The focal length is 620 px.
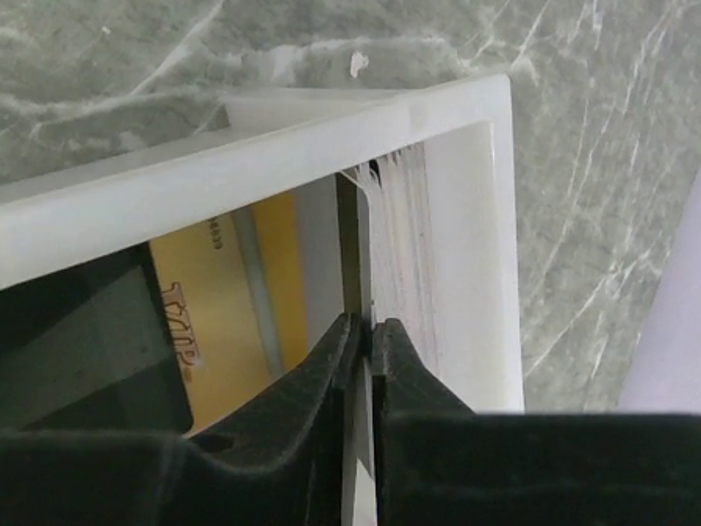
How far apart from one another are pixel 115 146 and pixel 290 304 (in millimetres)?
73

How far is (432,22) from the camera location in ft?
0.791

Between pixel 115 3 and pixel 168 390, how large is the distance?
11.0 centimetres

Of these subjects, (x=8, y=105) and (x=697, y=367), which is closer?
(x=8, y=105)

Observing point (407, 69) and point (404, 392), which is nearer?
point (404, 392)

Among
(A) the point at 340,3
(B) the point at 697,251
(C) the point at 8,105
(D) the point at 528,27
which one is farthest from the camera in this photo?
(B) the point at 697,251

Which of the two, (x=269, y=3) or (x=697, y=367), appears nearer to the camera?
(x=269, y=3)

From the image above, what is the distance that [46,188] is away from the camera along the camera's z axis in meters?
0.157

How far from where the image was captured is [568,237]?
0.347 metres

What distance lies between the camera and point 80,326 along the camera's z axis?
0.168m

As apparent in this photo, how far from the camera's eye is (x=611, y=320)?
40.9 cm

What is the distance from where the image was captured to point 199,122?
0.186 metres

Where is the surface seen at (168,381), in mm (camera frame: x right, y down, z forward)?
(-55, 36, 190)

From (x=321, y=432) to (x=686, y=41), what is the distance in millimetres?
434

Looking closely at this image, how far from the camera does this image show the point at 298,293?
0.206m

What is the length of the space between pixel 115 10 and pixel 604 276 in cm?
32.9

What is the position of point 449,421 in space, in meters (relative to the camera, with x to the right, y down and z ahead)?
(0.006, 0.009, 0.034)

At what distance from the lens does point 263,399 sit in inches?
3.73

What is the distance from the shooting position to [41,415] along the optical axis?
168 mm

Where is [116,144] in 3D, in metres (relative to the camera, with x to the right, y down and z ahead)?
(-0.064, -0.032, 0.172)

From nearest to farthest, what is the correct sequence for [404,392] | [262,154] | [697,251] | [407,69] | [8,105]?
1. [404,392]
2. [262,154]
3. [8,105]
4. [407,69]
5. [697,251]

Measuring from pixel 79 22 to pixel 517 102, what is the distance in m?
0.197

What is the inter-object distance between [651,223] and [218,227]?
34.6 cm
